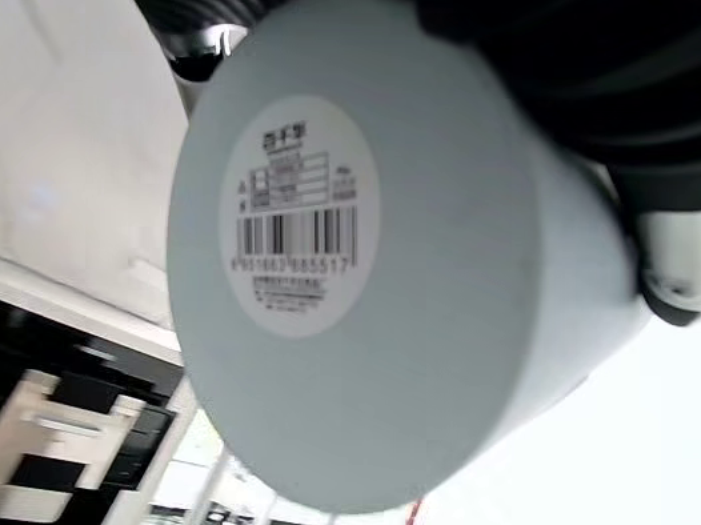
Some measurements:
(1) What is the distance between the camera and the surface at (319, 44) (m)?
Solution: ~0.063 metres
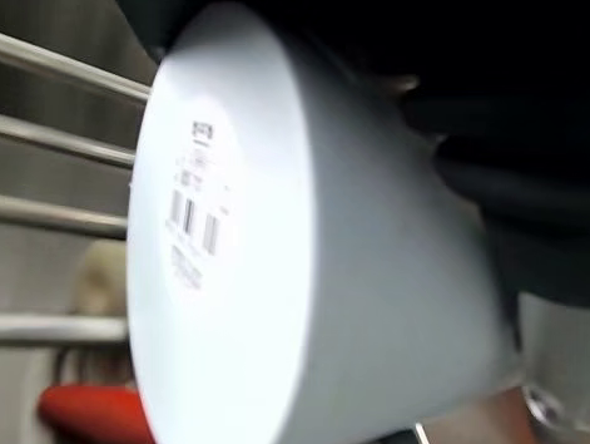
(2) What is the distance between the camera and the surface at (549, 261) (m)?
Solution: ~0.058 metres
